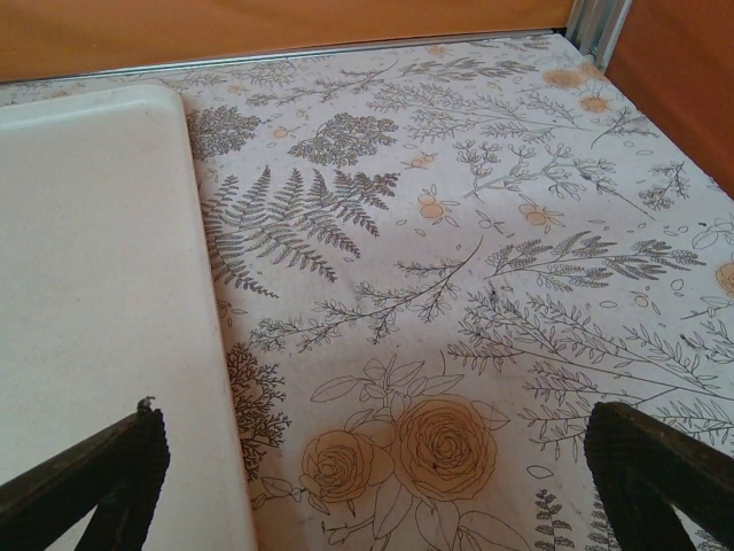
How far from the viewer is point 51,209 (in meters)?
0.25

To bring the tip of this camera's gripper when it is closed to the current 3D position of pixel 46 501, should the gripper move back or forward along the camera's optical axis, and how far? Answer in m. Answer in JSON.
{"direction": "back", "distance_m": 0.034}

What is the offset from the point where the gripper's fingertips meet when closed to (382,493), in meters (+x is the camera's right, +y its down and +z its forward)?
(0.003, 0.044, 0.062)

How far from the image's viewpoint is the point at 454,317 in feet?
0.67

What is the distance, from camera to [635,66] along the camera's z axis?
1.269ft

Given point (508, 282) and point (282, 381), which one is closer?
point (282, 381)

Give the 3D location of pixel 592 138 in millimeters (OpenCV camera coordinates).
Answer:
(147, -93, 292)

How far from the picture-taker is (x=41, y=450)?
16.5 centimetres

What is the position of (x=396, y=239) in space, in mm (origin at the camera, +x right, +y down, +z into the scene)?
(14, -21, 236)

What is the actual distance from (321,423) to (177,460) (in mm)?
55

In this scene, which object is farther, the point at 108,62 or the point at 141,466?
the point at 108,62

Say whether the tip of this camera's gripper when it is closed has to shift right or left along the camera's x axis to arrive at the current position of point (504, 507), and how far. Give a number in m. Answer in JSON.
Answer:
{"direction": "right", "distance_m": 0.045}

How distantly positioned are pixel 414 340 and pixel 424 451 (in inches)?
1.90

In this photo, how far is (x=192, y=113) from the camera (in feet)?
1.04

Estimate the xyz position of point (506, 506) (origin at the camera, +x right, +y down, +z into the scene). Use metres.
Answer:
(0.048, 0.079, 0.155)

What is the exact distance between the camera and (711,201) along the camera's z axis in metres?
0.25

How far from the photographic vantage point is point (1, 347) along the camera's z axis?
0.633 feet

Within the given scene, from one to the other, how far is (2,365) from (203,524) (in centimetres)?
11.6

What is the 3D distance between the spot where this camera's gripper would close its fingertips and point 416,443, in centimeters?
8.1

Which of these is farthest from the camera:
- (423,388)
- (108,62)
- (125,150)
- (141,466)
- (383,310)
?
(108,62)

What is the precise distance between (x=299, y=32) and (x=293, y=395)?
0.35 metres

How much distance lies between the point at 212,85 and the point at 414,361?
0.27 metres

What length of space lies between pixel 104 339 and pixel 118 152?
0.14 m

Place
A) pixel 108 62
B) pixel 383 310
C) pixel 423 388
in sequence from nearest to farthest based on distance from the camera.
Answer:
pixel 423 388 → pixel 383 310 → pixel 108 62

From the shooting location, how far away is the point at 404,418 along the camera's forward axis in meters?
0.17

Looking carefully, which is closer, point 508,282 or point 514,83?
point 508,282

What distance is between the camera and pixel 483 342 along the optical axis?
0.20 meters
